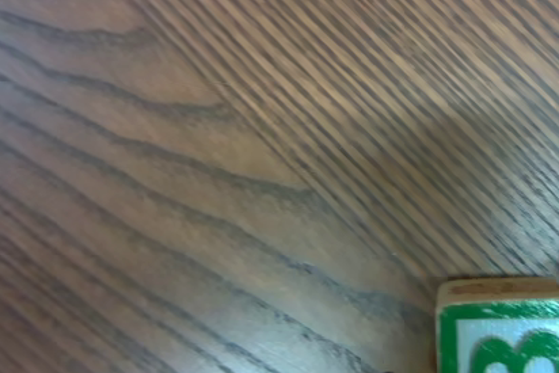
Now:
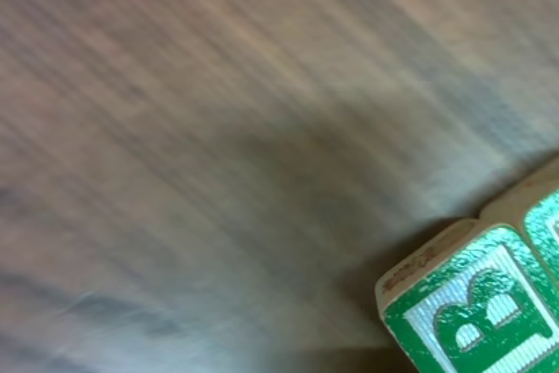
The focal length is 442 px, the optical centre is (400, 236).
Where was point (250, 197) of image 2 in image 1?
[522, 212]
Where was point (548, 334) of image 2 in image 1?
moved
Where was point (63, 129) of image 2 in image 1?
[362, 139]
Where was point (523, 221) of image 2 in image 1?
moved
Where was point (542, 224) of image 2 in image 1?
moved
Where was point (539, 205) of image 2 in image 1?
moved
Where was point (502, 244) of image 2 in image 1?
moved
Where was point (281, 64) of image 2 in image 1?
out of view
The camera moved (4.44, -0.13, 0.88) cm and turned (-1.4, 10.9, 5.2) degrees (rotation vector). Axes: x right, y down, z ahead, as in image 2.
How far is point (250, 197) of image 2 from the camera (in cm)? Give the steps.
In image 1: (522, 212)
Lens distortion: small
With the camera's turn undone = (522, 212) rotated by (1.4, -10.9, -5.2) degrees = (432, 195)
Shift in x = 432 - 250 = 182 px
Pixels from centre = 432 - 400 = 32 px
Depth = (focal length * move right - pixels from centre * move ahead) / shift = (442 * 4.44 - 32 * 0.88) / 182 = (1962.48 - 28.16) / 182 = 1934.32 / 182 = 10.6 cm
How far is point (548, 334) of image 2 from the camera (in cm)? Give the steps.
In image 1: it moved, so can't triangulate
Estimated depth: about 8.4 cm
